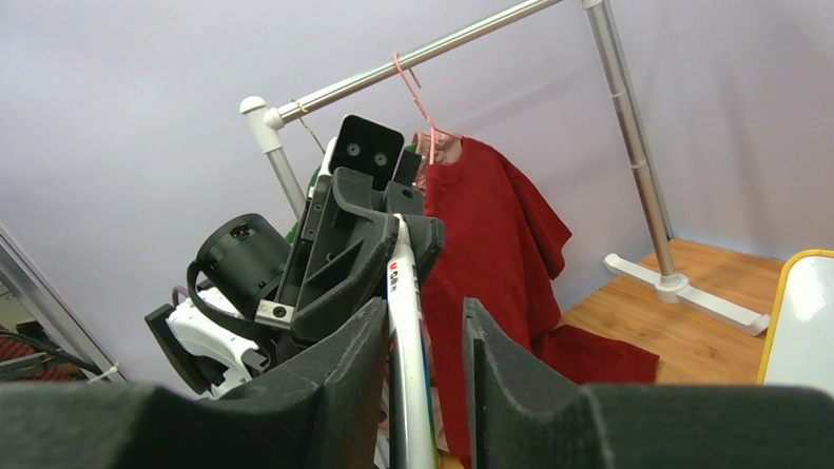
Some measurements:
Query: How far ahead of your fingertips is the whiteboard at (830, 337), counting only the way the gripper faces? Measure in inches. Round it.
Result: 4 inches
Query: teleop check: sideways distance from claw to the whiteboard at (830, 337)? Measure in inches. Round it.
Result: right: 13 inches
